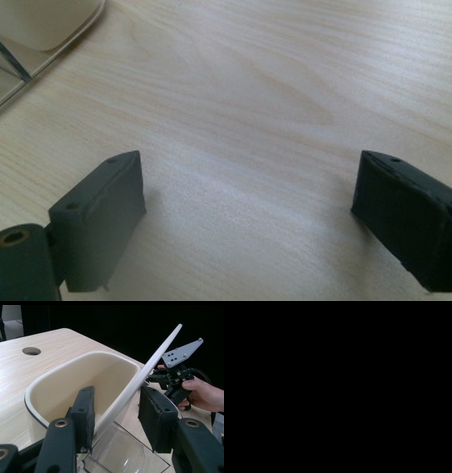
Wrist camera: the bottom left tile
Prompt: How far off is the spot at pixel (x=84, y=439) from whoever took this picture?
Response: 79 mm.

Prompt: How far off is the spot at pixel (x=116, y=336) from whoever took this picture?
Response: 962 mm.

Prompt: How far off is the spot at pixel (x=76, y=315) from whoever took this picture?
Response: 1066 mm.

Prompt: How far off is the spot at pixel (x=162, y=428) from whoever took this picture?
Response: 79 mm.

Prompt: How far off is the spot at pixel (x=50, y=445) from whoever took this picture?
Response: 58 mm.

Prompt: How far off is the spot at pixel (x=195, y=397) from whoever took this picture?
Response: 374 mm.

